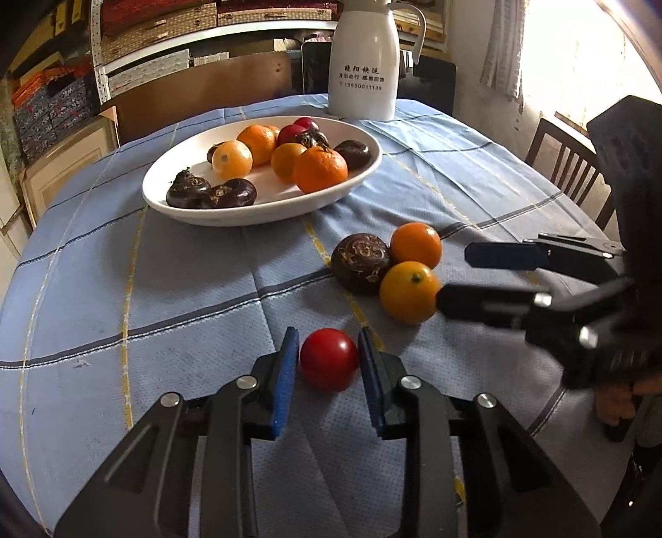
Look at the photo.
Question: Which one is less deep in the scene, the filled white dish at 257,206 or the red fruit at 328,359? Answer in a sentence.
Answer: Comparing how far the filled white dish at 257,206 and the red fruit at 328,359 are from the camera, the nearer is the red fruit.

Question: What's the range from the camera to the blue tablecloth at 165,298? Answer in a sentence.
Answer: From where the picture was taken, the blue tablecloth at 165,298 is about 15.4 centimeters away.

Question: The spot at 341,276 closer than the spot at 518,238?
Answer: yes

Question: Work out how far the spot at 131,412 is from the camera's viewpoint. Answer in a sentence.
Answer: The spot at 131,412 appears at a camera distance of 9.9 centimeters.

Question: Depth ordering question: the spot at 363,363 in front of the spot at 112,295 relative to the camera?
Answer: yes

